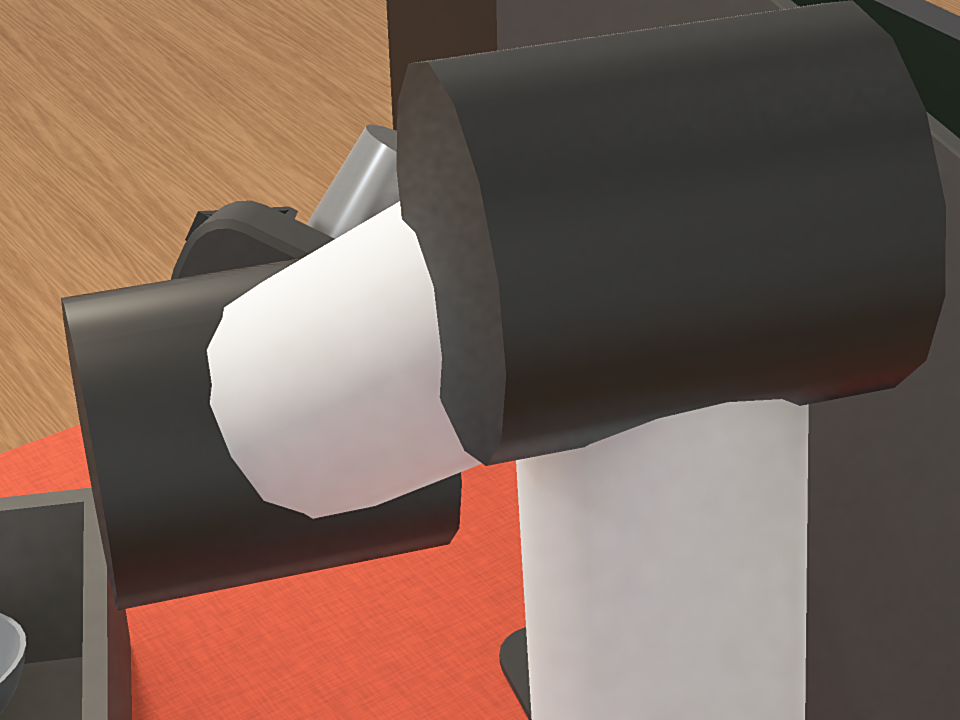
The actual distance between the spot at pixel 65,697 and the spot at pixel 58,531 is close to 4.1 in.
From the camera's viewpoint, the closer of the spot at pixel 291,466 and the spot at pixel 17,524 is the spot at pixel 291,466.
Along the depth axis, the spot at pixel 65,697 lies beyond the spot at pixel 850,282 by 28.8 in.
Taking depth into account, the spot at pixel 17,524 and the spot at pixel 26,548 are 0.7 in apart.
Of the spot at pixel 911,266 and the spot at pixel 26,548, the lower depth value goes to the spot at pixel 911,266.
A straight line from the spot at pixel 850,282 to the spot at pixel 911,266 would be 0.6 in long.
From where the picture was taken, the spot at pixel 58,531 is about 46.7 in away.
